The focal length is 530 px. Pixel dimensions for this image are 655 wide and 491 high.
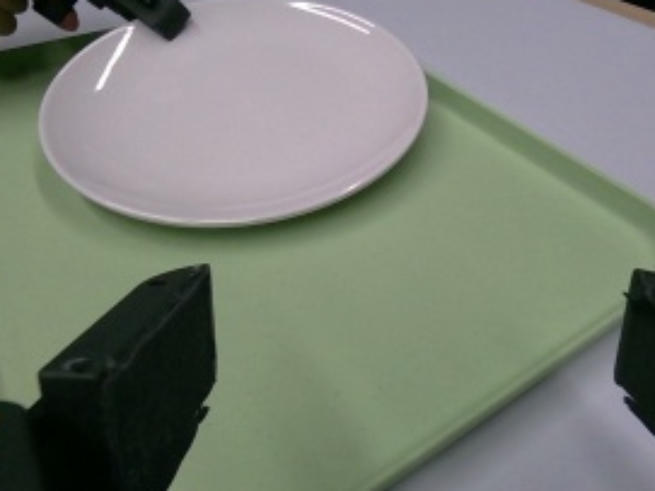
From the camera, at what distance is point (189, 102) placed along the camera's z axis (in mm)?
331

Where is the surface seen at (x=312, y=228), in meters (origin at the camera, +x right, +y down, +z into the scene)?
(-0.006, -0.008, 0.250)

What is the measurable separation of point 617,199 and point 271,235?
163 millimetres

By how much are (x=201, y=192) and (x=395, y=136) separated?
0.105 metres

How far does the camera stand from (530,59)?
367mm

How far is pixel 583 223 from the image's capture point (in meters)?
0.236

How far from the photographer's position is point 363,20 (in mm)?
337

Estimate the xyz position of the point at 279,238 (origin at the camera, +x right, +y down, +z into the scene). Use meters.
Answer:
(-0.022, -0.003, 0.247)

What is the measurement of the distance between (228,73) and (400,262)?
186mm

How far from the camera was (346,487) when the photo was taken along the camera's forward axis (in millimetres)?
164

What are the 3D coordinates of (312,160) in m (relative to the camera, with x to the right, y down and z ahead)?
(-0.007, -0.045, 0.285)

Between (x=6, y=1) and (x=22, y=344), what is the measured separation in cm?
23.2

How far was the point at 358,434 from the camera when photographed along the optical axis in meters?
0.176

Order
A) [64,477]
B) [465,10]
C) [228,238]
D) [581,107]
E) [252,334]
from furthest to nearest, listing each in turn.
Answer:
1. [465,10]
2. [581,107]
3. [228,238]
4. [252,334]
5. [64,477]

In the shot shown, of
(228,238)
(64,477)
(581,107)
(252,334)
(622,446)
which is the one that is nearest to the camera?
(64,477)

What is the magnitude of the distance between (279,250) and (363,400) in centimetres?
8.4

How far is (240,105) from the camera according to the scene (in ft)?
1.075

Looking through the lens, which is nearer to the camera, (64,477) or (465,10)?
(64,477)

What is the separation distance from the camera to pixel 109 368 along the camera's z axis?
0.069 metres

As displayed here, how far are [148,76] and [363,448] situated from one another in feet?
0.886

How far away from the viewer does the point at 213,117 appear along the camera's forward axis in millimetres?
321

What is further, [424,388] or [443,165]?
[443,165]

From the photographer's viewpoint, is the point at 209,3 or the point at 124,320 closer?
the point at 124,320
